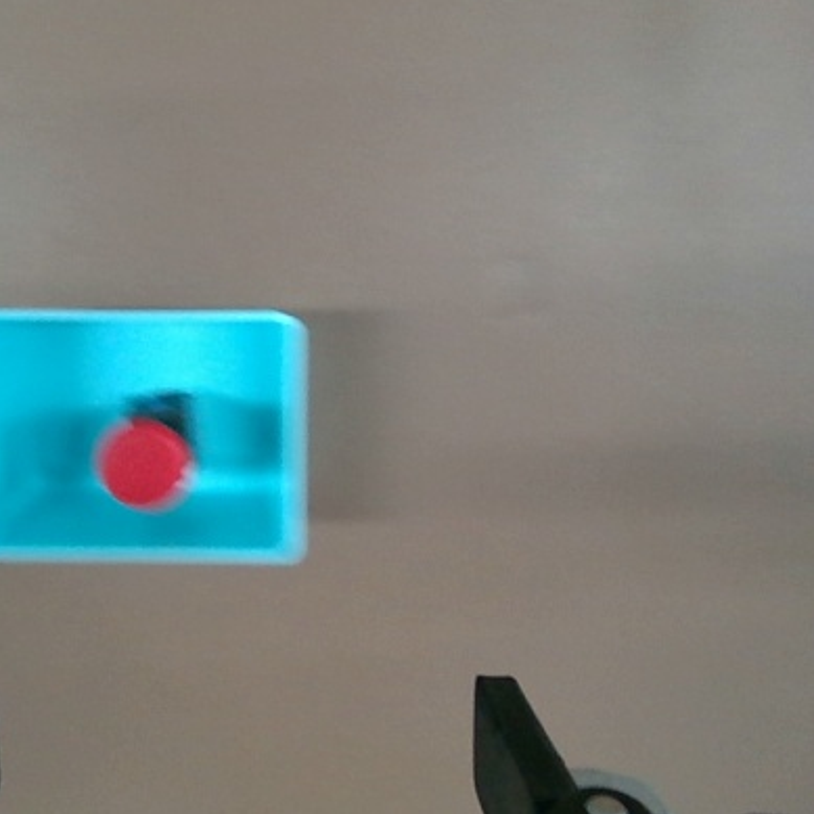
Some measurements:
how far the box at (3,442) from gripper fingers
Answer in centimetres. 24.7 centimetres
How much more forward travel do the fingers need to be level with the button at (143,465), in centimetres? 17.6 centimetres
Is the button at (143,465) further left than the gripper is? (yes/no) Yes
